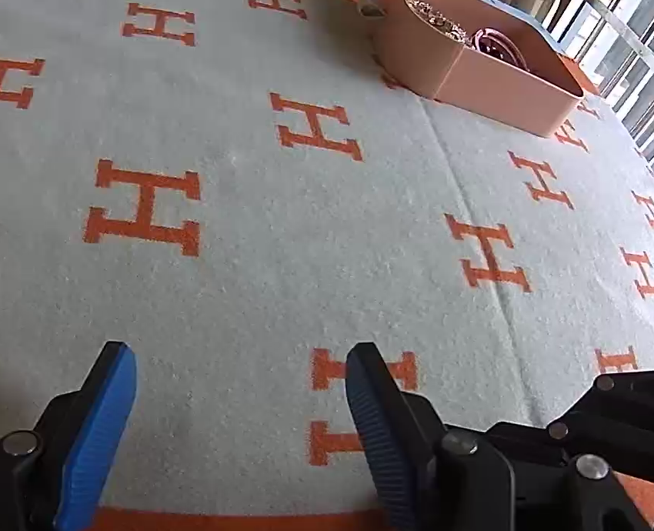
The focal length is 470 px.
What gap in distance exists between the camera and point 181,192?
19.4 cm

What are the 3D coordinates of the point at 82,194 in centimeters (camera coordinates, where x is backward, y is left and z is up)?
(-17.5, 10.0, 2.8)

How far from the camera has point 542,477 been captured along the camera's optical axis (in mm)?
80

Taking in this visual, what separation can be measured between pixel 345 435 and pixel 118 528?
0.275 feet

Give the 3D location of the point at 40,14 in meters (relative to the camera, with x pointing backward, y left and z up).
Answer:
(-0.226, 0.175, 0.157)

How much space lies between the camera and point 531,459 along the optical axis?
0.147 metres

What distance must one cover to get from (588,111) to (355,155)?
1.174 ft

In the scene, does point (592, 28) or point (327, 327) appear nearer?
point (327, 327)

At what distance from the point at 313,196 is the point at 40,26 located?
19.6 cm

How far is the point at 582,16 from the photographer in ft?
2.870

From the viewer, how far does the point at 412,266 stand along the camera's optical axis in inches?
8.65

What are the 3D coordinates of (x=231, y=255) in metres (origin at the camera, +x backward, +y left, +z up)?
(-0.187, 0.038, 0.004)

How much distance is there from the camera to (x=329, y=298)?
19.4 centimetres

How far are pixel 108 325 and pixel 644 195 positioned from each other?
471mm

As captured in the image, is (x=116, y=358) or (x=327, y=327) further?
(x=327, y=327)

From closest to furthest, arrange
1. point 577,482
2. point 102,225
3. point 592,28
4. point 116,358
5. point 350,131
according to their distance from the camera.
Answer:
point 577,482 < point 116,358 < point 102,225 < point 350,131 < point 592,28

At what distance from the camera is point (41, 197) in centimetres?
16.6

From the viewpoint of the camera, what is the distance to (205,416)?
150 mm

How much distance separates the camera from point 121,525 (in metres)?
0.120

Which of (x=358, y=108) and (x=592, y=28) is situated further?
(x=592, y=28)

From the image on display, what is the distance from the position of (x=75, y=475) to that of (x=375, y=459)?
64 mm

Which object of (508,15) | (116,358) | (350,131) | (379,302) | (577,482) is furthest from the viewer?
(508,15)

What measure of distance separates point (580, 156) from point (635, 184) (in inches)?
3.63
